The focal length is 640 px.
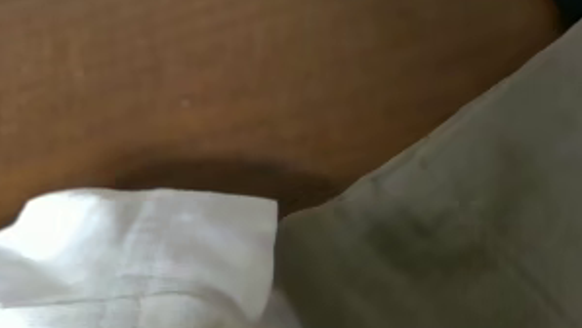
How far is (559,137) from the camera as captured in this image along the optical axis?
144 millimetres

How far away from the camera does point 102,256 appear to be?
14.0 cm

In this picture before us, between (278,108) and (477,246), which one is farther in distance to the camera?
(278,108)

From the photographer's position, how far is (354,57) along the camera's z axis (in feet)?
0.544

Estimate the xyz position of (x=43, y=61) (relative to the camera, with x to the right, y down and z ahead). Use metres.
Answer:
(-0.071, -0.029, 0.174)

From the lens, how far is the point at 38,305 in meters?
0.138

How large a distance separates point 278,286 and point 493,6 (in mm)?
90

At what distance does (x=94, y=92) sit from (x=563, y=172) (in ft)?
0.378

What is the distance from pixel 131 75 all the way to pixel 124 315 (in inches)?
2.65

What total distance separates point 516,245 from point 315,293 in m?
0.042

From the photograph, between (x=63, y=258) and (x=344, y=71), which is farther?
(x=344, y=71)

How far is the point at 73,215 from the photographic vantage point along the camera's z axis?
0.145 metres

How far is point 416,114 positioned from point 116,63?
81mm

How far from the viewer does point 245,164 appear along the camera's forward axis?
15.6cm

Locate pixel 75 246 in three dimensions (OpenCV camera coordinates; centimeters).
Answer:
(-5.1, 1.9, 14.3)

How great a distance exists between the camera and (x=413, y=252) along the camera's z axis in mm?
139

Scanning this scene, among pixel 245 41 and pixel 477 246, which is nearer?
pixel 477 246

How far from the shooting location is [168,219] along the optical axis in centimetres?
14.1

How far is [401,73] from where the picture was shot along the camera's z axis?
163 millimetres

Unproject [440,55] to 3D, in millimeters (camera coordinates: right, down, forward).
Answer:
(36, -27, 164)

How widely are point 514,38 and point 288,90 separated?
0.056m
